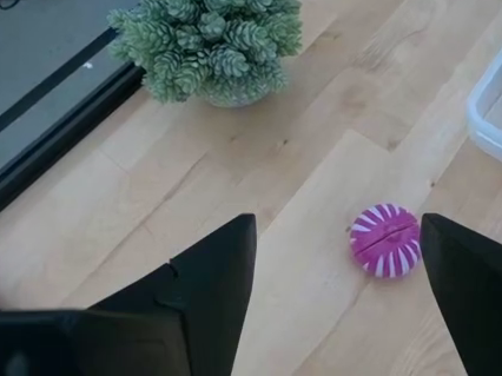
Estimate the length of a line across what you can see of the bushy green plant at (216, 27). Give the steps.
Real span ≈ 14.6 cm
Opposite edges: (113, 27), (299, 27)
Span in pixels = 299 - 113 = 186 px
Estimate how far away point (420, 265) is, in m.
0.301
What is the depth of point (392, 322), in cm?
28.4
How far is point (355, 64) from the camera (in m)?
0.393
